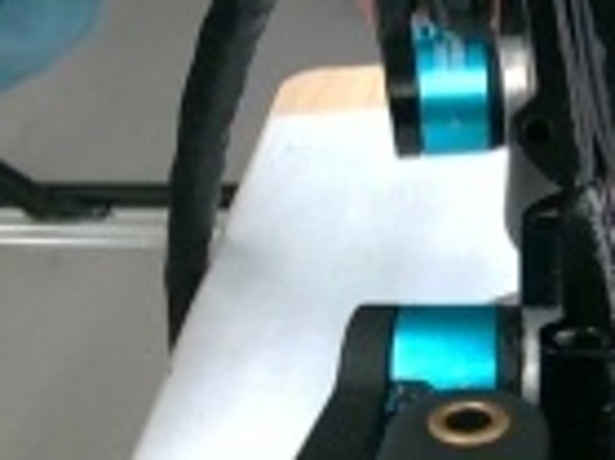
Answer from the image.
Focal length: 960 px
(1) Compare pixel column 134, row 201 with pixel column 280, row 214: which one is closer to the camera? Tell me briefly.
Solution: Going with pixel column 280, row 214.
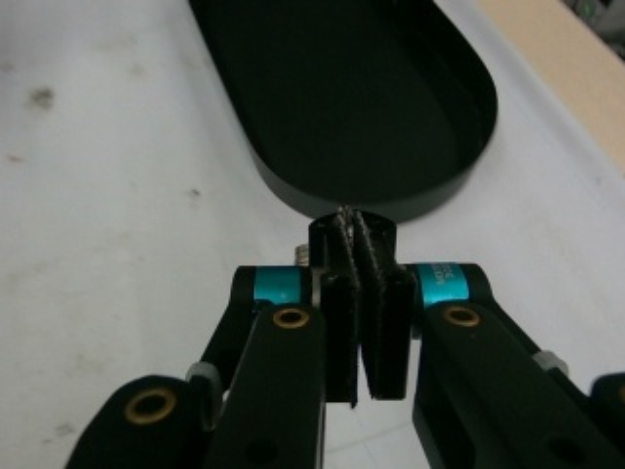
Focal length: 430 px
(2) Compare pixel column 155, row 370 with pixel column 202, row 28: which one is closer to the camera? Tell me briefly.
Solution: Going with pixel column 155, row 370.
